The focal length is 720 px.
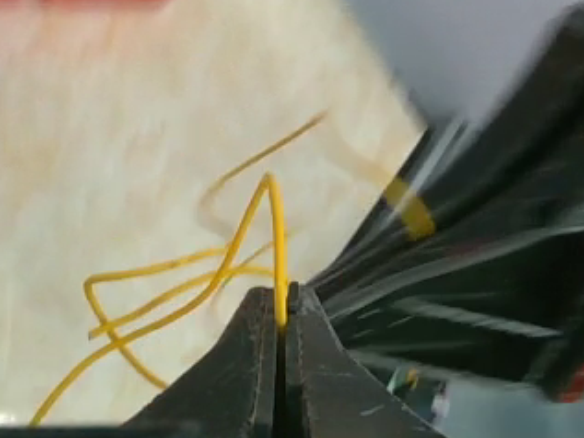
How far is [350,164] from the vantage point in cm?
65.1

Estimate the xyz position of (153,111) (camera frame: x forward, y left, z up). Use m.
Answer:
(0.507, 0.098, 0.076)

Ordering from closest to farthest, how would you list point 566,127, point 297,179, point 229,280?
point 566,127 < point 229,280 < point 297,179

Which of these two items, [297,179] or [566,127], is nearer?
[566,127]

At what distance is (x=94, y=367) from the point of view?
42.4cm

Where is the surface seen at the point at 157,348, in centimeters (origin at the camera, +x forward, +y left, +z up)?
(45.9, 8.6, -8.3)

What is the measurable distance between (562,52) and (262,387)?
142 millimetres

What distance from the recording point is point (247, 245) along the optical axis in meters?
0.537

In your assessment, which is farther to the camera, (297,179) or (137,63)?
(297,179)

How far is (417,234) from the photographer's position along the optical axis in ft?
0.650

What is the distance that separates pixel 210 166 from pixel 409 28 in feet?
1.159

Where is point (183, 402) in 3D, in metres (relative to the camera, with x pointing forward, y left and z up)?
(0.087, 0.013, -0.022)

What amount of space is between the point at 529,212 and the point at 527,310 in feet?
0.118

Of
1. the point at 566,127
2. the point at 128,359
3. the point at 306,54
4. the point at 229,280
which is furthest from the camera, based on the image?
the point at 306,54

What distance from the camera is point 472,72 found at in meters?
0.779

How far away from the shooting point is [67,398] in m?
0.408

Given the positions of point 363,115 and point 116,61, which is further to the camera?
point 363,115

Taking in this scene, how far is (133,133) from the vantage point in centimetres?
49.0

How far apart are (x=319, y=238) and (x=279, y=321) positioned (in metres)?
0.474

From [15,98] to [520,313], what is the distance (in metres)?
0.341

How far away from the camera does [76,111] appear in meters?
0.462

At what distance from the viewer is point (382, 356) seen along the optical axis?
0.210 metres

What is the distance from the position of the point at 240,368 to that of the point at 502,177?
0.121 meters
